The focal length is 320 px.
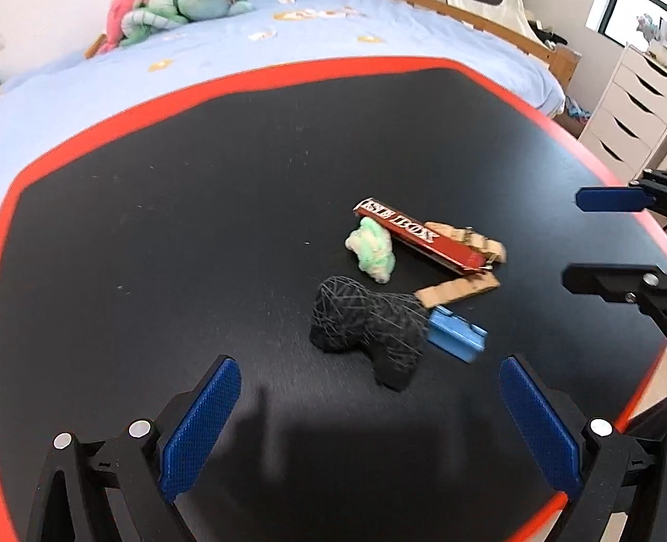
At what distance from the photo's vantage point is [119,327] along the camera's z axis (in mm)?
163

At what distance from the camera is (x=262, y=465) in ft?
0.422

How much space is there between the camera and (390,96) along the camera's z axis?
1.071 feet

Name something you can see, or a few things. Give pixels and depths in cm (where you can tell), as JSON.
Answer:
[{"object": "light blue cover", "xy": [314, 33], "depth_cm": 68.8}, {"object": "green-white crumpled ball", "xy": [373, 249], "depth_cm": 18.1}, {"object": "crumpled black mesh wad", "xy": [367, 326]}, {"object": "blue block", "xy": [456, 334], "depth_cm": 15.6}, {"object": "red box", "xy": [419, 237], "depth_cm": 18.6}, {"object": "black table", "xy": [158, 232], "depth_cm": 20.4}]

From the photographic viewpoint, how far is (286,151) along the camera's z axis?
0.256 meters

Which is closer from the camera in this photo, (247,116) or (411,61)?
(247,116)

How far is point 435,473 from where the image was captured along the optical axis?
4.98 inches

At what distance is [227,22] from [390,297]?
114.1cm

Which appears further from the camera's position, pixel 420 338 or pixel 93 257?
pixel 93 257

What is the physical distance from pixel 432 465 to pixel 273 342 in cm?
10.2

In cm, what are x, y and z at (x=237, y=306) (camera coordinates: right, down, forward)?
(-5.5, 2.0, 17.5)

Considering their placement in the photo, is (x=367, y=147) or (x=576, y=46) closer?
(x=367, y=147)

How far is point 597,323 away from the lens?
17.1cm

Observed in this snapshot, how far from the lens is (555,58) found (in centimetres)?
58.9

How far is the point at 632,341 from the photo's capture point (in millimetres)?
161

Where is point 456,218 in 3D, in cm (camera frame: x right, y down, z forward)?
(8.8, -3.9, 22.0)

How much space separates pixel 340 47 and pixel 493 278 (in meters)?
0.676

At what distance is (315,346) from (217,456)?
0.253ft
